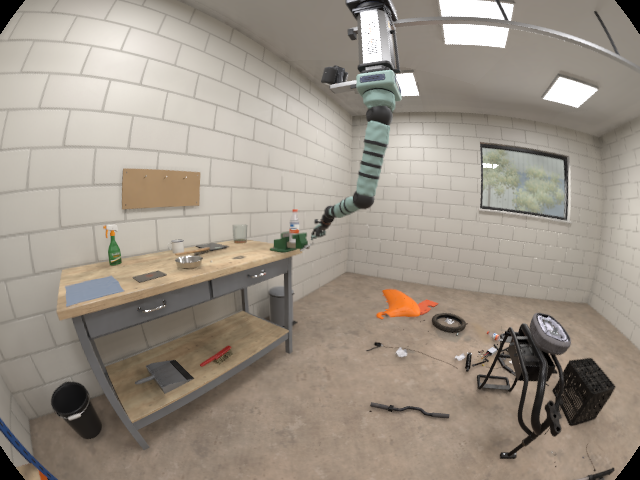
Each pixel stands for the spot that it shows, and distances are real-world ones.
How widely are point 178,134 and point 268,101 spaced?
1.07 metres

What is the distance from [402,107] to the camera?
3119mm

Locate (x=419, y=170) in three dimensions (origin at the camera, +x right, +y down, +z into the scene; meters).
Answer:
(1.603, -1.120, 3.341)

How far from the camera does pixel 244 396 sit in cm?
120.4

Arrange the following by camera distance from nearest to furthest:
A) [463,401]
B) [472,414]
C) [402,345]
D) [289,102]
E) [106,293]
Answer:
[106,293]
[472,414]
[463,401]
[402,345]
[289,102]

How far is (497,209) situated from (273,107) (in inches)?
137.01

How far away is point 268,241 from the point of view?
7.473 feet

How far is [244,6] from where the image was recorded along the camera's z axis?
108.9cm

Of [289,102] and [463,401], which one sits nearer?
[463,401]

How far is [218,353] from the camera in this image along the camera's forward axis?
3.980ft

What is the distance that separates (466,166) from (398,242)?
5.578ft

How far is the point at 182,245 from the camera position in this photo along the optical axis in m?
1.29

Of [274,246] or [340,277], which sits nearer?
[274,246]

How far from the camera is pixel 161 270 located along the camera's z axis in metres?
0.93

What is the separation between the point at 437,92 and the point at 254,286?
336.0 centimetres

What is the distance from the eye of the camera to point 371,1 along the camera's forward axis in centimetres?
67.0

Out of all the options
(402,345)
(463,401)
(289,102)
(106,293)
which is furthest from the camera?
(289,102)

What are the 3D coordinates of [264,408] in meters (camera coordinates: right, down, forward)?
(-0.344, 1.044, 1.125)

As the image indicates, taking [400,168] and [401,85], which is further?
[400,168]

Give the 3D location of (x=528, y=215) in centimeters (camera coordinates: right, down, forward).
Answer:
(319.8, -37.6, 247.3)

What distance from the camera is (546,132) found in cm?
208.1

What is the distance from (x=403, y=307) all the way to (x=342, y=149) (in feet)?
8.44

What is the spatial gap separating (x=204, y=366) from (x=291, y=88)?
9.120 ft
